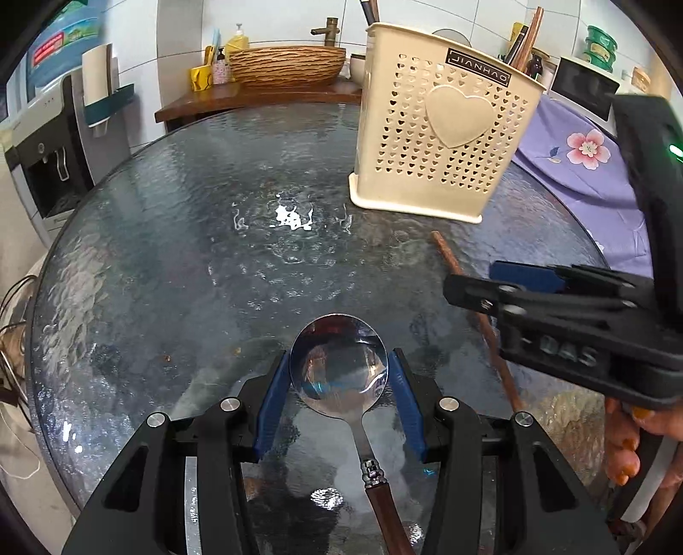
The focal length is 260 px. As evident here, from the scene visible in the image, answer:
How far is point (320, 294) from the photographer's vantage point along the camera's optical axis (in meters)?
0.163

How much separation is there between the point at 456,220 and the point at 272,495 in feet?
0.844

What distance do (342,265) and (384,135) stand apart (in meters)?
0.101

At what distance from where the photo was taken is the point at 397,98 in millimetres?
142

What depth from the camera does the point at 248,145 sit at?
0.298 m

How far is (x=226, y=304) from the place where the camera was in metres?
0.150

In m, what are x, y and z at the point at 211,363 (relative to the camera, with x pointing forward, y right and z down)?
(0.126, -0.071, 0.042)

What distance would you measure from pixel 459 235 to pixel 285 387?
0.639 ft

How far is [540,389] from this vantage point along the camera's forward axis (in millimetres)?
131

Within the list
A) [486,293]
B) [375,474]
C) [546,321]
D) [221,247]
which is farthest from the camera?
[221,247]

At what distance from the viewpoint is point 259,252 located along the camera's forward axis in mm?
179

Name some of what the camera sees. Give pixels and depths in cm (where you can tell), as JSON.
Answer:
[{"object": "glass table", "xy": [171, 256]}, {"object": "spoon", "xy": [340, 369], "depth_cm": 11.1}]

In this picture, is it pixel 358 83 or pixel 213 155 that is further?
pixel 358 83

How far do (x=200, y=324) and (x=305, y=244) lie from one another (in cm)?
9.2

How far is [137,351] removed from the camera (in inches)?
4.77

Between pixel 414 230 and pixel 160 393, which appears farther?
pixel 414 230

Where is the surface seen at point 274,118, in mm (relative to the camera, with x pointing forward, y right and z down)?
(384, -118, -299)

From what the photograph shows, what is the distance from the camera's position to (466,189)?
0.201 meters
